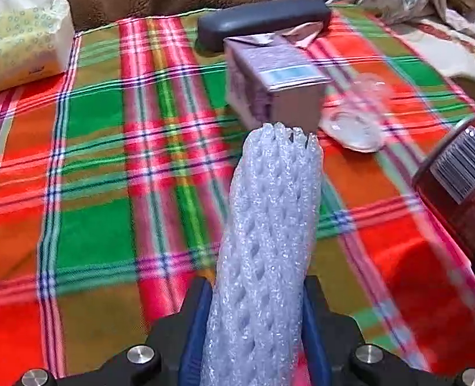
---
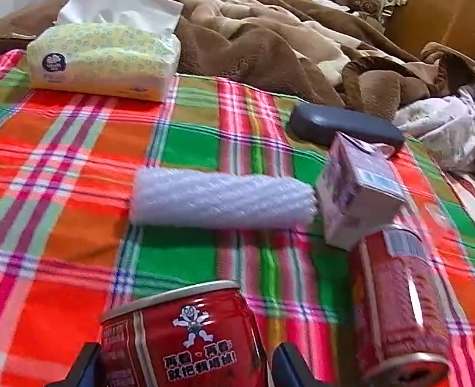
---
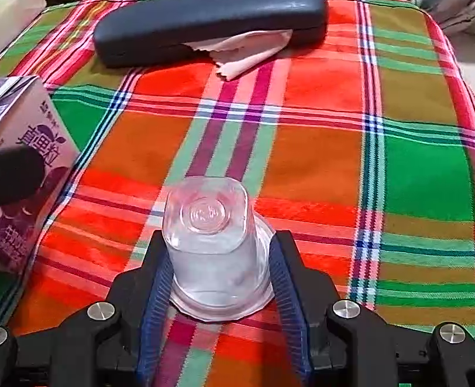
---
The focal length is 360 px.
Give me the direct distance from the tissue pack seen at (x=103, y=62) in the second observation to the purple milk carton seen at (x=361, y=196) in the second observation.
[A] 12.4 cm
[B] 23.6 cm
B
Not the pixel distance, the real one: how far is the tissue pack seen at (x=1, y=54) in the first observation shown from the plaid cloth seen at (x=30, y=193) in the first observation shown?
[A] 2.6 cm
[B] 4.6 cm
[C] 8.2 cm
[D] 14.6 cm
D
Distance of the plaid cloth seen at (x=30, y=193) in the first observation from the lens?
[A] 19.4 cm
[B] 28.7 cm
A
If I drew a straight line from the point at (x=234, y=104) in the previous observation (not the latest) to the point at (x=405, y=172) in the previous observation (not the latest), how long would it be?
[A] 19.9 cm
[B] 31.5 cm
A
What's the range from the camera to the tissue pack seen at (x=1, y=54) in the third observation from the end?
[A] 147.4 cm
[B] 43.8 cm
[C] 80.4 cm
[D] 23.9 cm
D
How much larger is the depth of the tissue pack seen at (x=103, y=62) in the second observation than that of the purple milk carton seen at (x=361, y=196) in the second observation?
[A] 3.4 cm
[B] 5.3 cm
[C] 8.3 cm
C
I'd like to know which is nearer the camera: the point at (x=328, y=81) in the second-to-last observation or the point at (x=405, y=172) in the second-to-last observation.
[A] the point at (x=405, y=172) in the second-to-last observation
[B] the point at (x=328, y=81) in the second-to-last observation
A
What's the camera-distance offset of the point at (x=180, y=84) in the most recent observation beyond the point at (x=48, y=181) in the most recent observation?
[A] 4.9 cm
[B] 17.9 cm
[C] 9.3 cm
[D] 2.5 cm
A
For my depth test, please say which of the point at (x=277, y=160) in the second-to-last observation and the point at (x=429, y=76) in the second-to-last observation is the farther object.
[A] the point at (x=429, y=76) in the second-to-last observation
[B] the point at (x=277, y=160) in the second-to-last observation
A
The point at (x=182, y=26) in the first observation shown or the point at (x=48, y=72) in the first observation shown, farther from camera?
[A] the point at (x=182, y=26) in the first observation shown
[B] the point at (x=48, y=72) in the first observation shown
A
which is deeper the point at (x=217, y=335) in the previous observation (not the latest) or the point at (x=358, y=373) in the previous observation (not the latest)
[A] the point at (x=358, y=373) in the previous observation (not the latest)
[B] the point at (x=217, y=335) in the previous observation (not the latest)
A
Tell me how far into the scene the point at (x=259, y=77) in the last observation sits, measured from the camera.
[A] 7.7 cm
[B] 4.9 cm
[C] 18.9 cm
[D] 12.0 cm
C
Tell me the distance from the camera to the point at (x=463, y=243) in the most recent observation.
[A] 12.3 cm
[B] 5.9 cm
A
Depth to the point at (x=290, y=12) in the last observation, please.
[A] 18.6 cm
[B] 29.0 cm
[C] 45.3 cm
A
